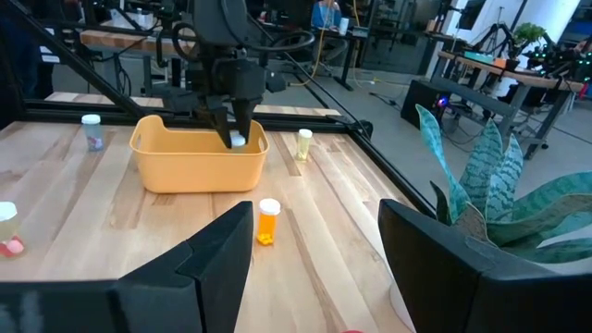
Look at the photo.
[request] so is the orange bottle @ (270, 207) left of the tool tip or what
Reply YES or NO.
[reply] YES
